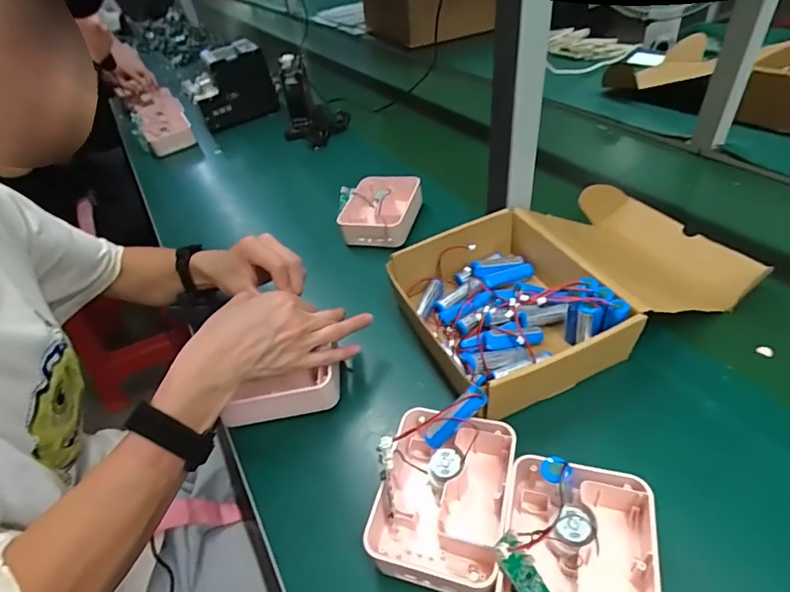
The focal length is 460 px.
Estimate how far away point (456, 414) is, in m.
0.383
